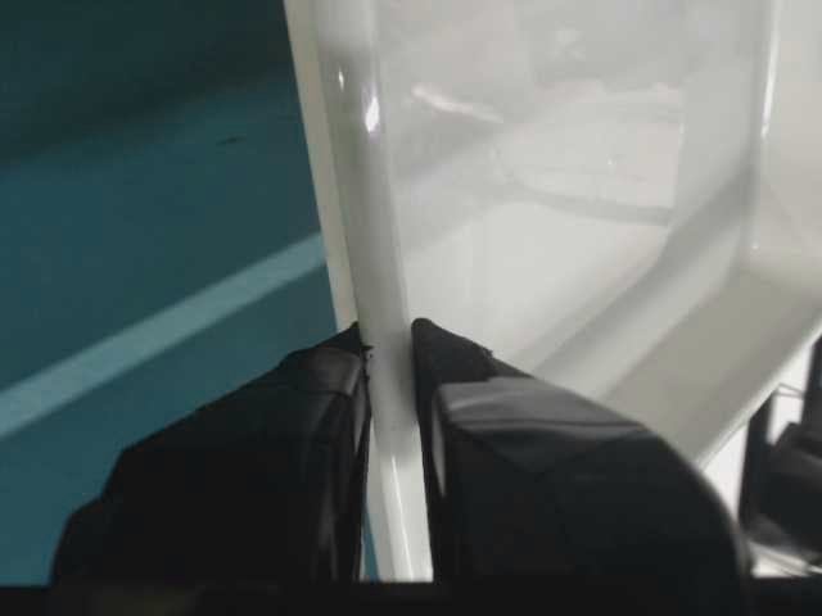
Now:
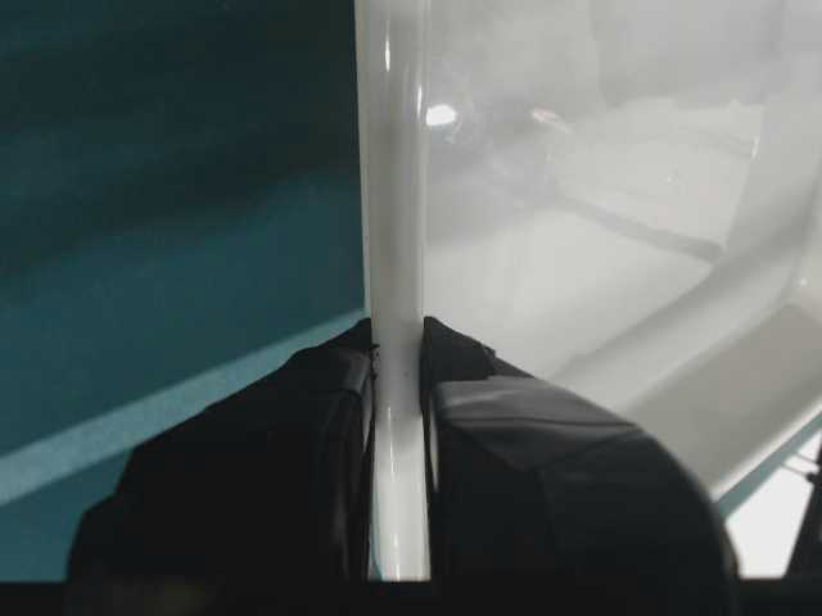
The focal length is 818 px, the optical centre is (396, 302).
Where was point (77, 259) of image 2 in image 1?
out of view
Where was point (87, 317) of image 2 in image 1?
out of view
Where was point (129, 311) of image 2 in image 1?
out of view
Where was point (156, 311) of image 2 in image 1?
out of view
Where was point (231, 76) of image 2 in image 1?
out of view
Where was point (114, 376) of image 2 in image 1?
out of view
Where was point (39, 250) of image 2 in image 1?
out of view
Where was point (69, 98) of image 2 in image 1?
out of view
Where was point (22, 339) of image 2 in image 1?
out of view
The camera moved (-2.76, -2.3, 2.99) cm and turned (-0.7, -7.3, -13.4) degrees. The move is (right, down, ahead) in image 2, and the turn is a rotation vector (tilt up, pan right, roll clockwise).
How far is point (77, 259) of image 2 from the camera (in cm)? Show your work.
In image 1: out of view, so can't triangulate
Depth by eye ≈ 16.5 cm
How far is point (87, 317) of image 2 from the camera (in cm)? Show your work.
In image 1: out of view, so can't triangulate
Depth by eye ≈ 17.2 cm
